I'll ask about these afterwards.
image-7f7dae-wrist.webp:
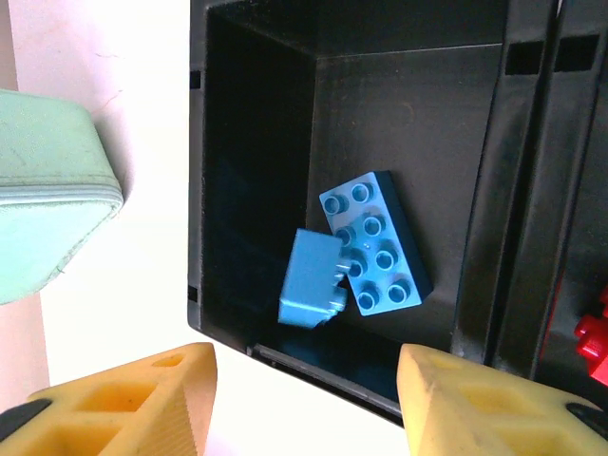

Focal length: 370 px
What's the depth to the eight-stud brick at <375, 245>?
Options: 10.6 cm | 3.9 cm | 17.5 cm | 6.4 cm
17.5 cm

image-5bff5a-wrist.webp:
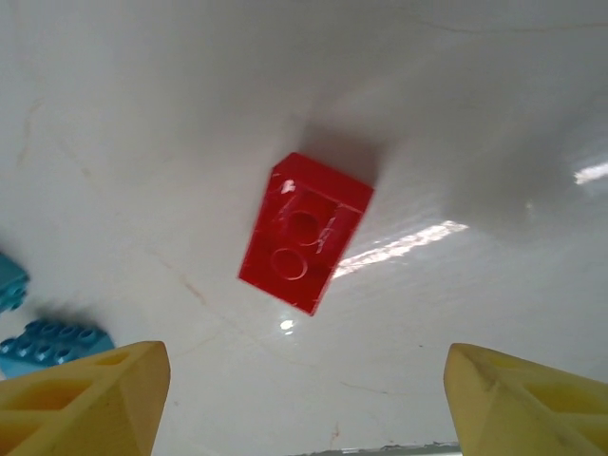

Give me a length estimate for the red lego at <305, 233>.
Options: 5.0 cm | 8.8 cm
5.0 cm

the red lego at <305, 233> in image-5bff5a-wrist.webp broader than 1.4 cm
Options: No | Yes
Yes

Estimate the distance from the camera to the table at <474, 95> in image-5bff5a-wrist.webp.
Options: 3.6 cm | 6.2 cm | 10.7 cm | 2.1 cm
10.7 cm

